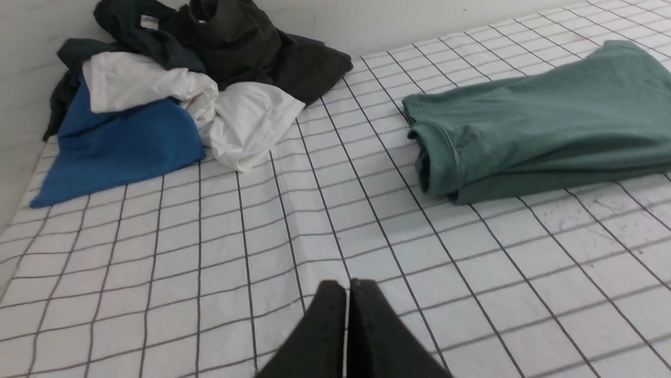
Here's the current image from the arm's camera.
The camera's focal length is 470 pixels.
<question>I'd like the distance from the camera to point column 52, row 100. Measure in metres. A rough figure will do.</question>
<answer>approx. 0.73 m</answer>
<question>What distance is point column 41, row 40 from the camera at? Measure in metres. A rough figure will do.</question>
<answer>approx. 0.71 m</answer>
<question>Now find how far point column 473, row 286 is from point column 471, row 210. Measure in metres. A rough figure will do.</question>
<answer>approx. 0.10 m</answer>
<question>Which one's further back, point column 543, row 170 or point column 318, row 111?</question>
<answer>point column 318, row 111</answer>
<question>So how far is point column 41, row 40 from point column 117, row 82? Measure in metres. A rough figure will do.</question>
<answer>approx. 0.19 m</answer>
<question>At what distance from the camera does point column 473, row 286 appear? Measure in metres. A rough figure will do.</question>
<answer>approx. 0.41 m</answer>
